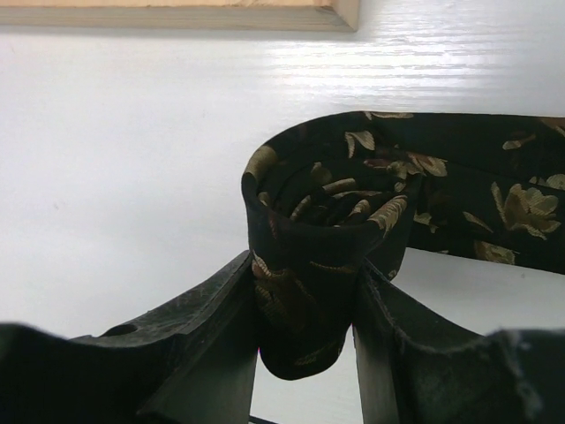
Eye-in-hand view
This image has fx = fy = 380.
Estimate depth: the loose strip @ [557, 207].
0.157 m
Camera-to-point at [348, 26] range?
0.171 m
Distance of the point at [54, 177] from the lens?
0.284 m
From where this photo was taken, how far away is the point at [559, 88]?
0.155 m
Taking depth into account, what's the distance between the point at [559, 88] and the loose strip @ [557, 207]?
0.052 m
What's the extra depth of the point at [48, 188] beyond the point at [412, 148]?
0.112 m
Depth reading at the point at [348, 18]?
0.163 m
